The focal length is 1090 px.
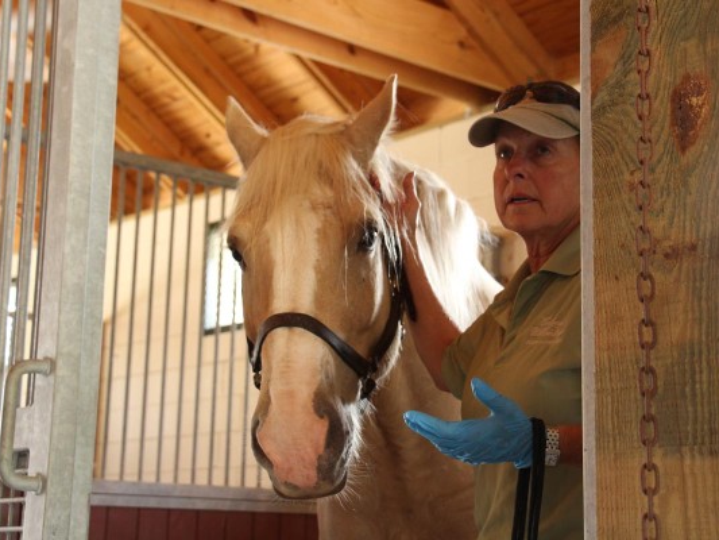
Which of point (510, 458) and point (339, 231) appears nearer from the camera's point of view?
point (510, 458)

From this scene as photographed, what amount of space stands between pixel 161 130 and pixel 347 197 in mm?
5014

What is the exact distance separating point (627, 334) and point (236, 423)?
17.3 ft

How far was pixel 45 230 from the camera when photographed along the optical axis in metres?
1.63

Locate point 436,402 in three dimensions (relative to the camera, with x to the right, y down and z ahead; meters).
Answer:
(0.16, 0.28, 2.31)

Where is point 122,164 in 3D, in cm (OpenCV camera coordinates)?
(-83, -37, 384)

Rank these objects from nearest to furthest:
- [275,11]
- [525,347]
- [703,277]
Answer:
[703,277] < [525,347] < [275,11]

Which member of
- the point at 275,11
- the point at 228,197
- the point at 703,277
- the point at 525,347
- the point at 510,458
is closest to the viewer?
the point at 703,277

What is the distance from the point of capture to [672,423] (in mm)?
1015

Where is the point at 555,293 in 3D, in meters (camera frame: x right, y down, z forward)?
(0.32, 0.04, 1.78)

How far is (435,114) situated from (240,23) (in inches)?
44.0

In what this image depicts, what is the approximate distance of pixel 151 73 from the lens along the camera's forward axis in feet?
21.4

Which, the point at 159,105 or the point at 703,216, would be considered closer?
the point at 703,216

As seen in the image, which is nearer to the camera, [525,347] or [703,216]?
[703,216]

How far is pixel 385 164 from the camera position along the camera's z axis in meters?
2.19

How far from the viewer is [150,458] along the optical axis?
682cm

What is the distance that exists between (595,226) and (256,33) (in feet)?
12.9

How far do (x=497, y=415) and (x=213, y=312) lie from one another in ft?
17.9

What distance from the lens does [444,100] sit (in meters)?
5.33

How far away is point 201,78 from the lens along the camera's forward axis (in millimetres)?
6049

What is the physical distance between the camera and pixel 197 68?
19.8 ft

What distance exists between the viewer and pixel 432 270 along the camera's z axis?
7.43ft

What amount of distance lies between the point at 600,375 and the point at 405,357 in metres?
1.22
